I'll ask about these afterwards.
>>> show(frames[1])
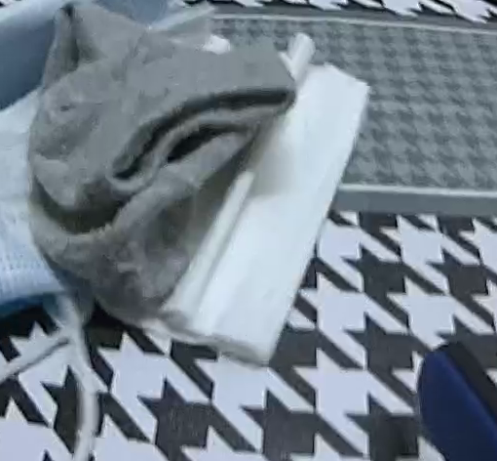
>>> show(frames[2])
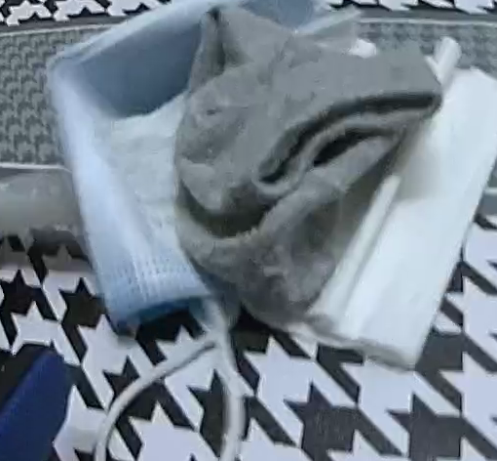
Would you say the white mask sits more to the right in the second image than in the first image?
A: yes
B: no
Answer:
A
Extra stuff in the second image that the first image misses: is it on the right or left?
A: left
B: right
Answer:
A
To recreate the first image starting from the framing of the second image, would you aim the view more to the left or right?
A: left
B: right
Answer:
B
